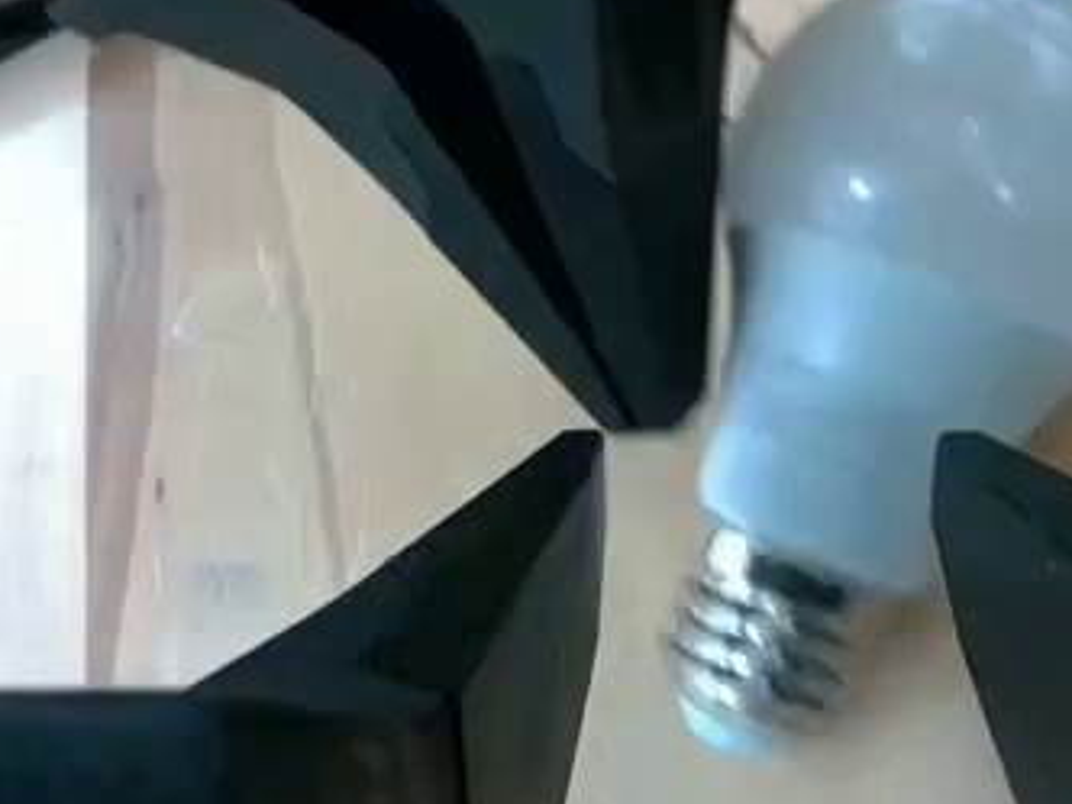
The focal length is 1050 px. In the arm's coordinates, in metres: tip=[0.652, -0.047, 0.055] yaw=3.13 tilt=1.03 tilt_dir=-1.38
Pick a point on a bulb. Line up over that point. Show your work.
Bulb: pixel (960, 143)
Where the gripper would land: (794, 510)
Gap right in the image ≈ 0.026 m
Gap up in the image ≈ 0.028 m
Image right, in the arm's axes = (cos(yaw), sin(yaw)) = (cos(3.13), sin(3.13)) = (-1.000, 0.012)
Image up, in the arm's axes = (-sin(yaw), cos(yaw)) = (-0.012, -1.000)
Move = gap right × image right + gap up × image up = 0.026 × (-1.000, 0.012) + 0.028 × (-0.012, -1.000) = (-0.026, -0.028) m
New position = tip + move = (0.652, -0.047) + (-0.026, -0.028) = (0.626, -0.075) m
Length of the move = √((-0.026)² + (-0.028)²) = 0.038 m
Lined up before the move (within 0.02 m)? 0.038 ≥ 0.02, so no
